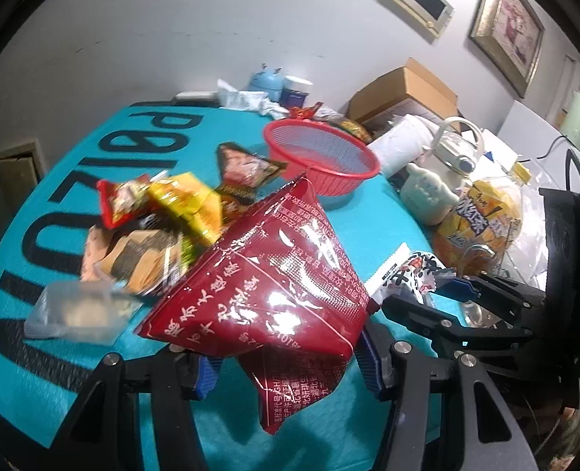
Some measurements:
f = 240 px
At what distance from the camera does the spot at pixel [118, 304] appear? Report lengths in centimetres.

13.7 centimetres

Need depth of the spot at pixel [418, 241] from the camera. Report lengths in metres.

0.315 metres

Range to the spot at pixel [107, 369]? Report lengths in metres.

0.054 metres

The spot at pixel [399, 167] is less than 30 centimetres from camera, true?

no

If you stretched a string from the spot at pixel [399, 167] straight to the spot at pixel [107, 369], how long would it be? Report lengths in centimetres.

48.3 centimetres

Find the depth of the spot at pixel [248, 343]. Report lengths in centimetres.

6.9 centimetres

